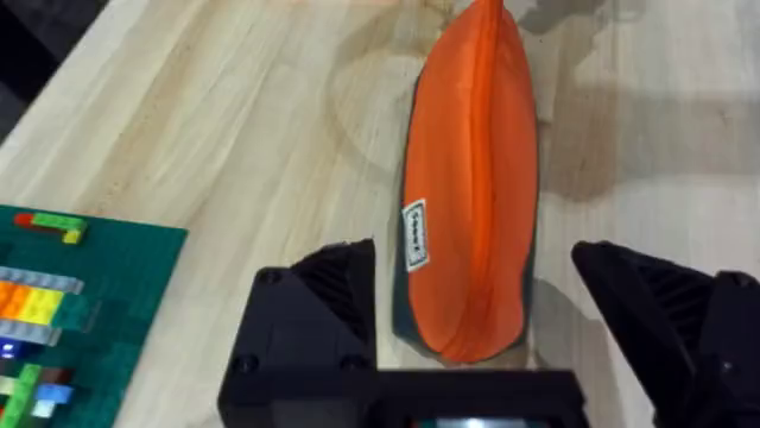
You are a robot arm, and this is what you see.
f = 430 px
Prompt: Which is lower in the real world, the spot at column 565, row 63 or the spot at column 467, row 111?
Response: The spot at column 565, row 63.

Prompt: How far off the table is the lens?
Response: About 263 millimetres.

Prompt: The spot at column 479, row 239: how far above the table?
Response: About 93 millimetres.

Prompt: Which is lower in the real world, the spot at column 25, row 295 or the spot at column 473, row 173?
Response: The spot at column 25, row 295.

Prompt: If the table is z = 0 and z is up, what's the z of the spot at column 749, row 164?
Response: About 0 millimetres.

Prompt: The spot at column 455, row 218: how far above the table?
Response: About 83 millimetres.

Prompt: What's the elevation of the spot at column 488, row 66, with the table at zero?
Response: About 98 millimetres.

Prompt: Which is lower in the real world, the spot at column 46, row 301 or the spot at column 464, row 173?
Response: The spot at column 46, row 301.

